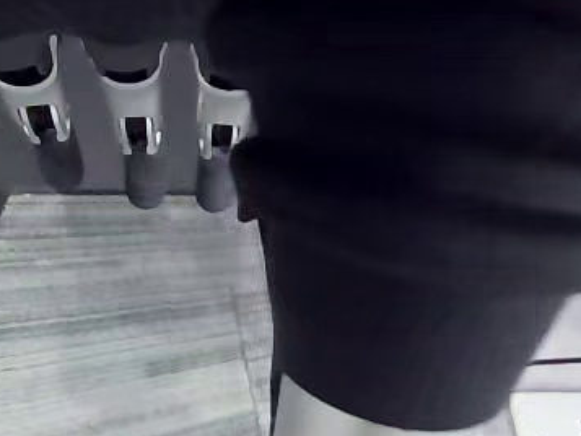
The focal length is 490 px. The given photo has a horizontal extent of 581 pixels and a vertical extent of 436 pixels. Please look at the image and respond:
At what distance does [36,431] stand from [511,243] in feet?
1.972

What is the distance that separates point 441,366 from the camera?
55 millimetres

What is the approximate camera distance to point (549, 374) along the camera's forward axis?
50.8 centimetres

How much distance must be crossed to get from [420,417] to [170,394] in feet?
2.025

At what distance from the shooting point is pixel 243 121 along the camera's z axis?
144 millimetres

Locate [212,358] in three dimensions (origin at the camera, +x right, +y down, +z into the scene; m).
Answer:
(-0.111, 0.198, 0.664)

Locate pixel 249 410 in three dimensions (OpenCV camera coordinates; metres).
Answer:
(-0.059, 0.278, 0.678)

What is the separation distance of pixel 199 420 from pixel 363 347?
641mm

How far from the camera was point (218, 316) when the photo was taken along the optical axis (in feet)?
2.260

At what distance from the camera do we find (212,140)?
0.539 ft

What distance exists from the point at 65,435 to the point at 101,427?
0.043 metres

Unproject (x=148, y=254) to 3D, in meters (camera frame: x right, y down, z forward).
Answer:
(-0.194, 0.049, 0.648)

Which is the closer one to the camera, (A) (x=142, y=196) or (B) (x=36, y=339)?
(A) (x=142, y=196)

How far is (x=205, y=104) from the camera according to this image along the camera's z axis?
0.152 m

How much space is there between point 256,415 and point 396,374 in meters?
0.686

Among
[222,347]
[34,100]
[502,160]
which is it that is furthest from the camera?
[222,347]

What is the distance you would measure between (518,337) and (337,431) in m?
0.024

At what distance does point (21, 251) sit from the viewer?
21.69 inches

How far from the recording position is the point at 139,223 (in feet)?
2.139

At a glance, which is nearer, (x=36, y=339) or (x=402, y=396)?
(x=402, y=396)

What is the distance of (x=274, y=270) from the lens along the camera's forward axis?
62 millimetres

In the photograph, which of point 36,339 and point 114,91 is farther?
point 36,339

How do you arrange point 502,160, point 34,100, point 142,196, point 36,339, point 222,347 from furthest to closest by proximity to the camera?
point 222,347, point 36,339, point 142,196, point 34,100, point 502,160
